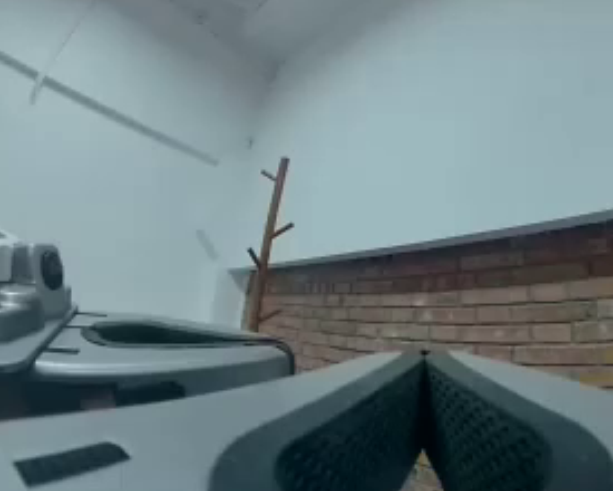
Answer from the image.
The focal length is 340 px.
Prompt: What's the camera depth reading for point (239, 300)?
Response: Around 2.3 meters.

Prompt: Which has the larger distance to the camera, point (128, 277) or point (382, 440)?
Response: I think point (128, 277).

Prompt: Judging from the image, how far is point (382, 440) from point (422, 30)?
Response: Approximately 1.7 meters.

